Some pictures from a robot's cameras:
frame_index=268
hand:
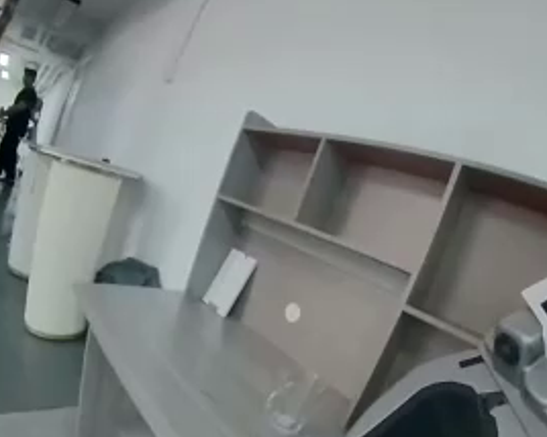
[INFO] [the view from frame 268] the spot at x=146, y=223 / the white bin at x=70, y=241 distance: 423mm
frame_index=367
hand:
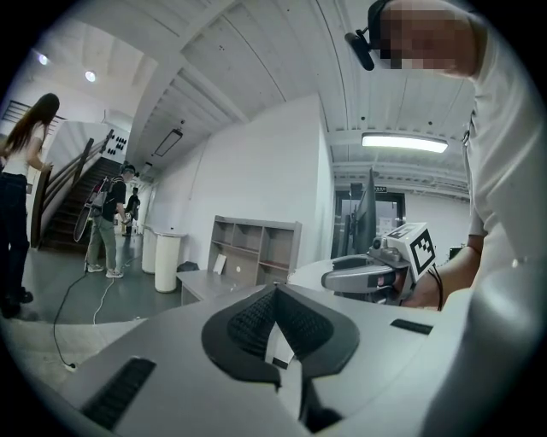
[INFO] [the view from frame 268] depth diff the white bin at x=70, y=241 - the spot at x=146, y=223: -384mm
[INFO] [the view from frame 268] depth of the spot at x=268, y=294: 883mm
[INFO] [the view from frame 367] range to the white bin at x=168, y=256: 1277mm
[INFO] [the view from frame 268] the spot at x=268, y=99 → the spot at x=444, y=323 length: 934mm
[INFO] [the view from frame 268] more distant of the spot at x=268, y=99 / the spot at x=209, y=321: The spot at x=268, y=99
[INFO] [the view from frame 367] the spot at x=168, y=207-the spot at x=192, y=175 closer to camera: The spot at x=192, y=175
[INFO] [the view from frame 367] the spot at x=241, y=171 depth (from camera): 1415mm
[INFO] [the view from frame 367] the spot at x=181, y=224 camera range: 1958mm
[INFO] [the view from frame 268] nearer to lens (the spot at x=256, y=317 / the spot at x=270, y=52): The spot at x=256, y=317
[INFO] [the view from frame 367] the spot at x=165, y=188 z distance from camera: 2866mm
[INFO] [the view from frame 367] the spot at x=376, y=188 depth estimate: 2316mm
